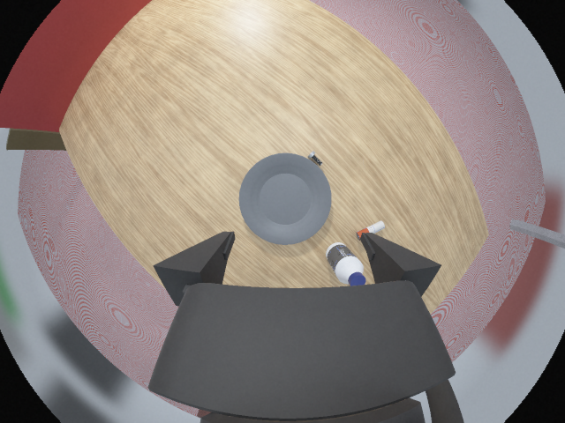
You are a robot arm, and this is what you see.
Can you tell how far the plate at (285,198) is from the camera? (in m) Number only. 0.405
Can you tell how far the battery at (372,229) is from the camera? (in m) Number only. 0.405
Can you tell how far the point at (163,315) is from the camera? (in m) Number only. 1.369
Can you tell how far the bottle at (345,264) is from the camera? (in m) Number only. 0.330
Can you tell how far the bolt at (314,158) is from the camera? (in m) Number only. 0.383
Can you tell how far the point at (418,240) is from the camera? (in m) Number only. 0.434
